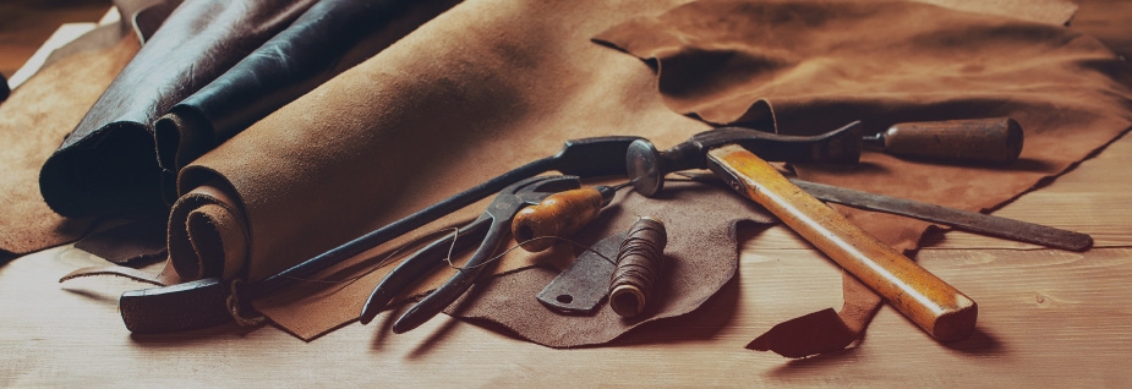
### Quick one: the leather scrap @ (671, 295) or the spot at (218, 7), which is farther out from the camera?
spot at (218, 7)

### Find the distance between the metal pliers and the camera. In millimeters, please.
763

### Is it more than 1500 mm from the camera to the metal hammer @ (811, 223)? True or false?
False

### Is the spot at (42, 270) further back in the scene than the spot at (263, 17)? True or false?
False

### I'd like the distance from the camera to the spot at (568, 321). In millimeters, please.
702

